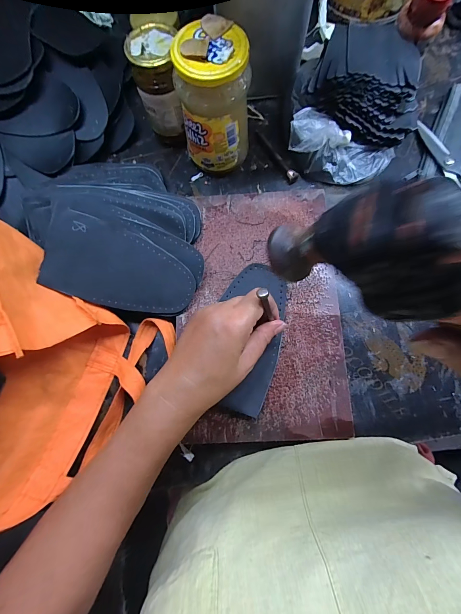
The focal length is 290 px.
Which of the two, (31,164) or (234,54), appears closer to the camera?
(234,54)

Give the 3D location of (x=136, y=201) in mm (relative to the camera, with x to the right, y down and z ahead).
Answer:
(-106, -119, 330)

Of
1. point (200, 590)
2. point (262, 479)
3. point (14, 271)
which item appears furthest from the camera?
point (14, 271)

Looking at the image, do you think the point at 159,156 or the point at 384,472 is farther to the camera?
the point at 159,156

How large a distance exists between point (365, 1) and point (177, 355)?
551 mm

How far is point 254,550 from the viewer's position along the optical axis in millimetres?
187

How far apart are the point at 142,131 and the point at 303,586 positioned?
50.2 cm

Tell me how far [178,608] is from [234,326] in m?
0.173

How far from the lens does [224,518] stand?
213 mm

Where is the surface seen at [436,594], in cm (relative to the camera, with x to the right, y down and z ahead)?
(10.5, 14.6, 14.9)

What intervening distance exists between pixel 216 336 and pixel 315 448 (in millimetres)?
155

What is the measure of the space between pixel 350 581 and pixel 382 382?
0.202 metres

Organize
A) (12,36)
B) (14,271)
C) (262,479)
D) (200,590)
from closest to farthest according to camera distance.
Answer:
(200,590) → (262,479) → (14,271) → (12,36)

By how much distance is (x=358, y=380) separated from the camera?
1.073 feet

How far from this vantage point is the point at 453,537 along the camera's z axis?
17.1cm

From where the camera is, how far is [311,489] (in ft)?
0.806

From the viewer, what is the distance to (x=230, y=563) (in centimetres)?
17.6

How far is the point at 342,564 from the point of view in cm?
17.6

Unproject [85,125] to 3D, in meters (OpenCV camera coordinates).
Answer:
(-0.190, -0.239, 0.386)

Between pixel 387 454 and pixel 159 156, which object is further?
pixel 159 156

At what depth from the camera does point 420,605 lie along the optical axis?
14.8 centimetres

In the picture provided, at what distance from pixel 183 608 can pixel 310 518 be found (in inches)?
4.09

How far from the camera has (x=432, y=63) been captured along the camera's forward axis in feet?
1.375
